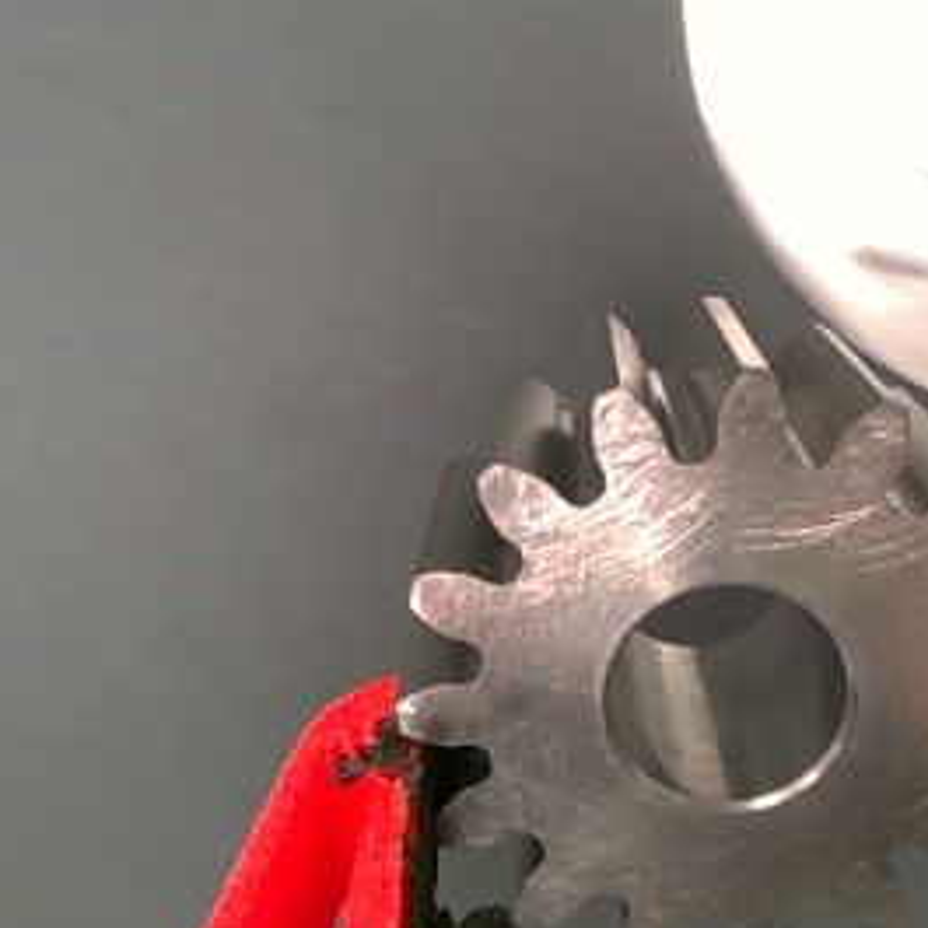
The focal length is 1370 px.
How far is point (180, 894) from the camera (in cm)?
22.9
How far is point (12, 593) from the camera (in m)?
0.218
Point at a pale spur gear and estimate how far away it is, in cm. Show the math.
Pixel: (702, 768)
Edges: (509, 430), (894, 852)
Apparent span = sqrt((894 - 509)^2 + (852 - 430)^2) = 571 px
Real span: about 3.6 cm
Depth = focal length * real span / apparent span = 1370 * 3.6 / 571 = 8.6 cm
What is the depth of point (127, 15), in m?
0.203
